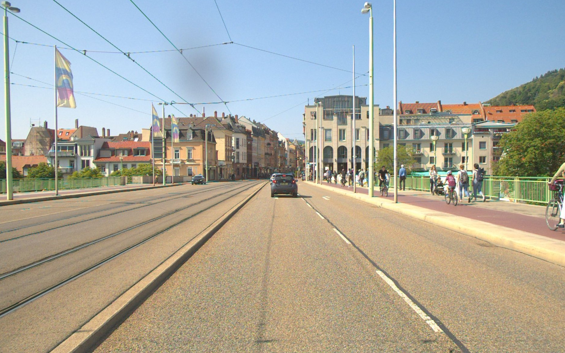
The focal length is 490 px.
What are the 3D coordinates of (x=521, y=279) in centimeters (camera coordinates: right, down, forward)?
(349, 143, 711)

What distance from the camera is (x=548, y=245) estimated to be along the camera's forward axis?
9.06 meters

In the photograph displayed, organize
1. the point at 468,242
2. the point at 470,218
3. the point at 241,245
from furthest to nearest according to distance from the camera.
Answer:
the point at 470,218 → the point at 468,242 → the point at 241,245

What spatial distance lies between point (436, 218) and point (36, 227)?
11721 millimetres

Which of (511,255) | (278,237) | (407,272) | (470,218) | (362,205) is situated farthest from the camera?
(362,205)

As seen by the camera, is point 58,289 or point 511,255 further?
point 511,255

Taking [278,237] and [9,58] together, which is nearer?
[278,237]

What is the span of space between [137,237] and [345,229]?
18.0 feet

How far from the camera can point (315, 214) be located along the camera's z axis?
59.9 feet

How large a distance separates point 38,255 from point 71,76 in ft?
96.3

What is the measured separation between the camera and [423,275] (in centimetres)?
736

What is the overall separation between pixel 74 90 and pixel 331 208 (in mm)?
22403

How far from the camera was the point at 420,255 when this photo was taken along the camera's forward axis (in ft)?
29.9

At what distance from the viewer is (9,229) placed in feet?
43.0

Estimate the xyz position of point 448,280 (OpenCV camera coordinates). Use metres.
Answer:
(2.38, 1.42, 6.99)

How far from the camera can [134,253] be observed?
880cm

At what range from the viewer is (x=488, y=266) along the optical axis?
817 centimetres

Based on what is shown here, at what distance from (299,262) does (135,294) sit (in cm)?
337

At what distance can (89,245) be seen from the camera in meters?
10.1

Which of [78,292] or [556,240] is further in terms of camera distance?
[556,240]

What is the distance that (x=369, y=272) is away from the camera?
7.61m

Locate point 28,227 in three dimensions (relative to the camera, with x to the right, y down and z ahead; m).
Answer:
(-7.21, 1.38, 14.02)

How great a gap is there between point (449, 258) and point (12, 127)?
27.4m
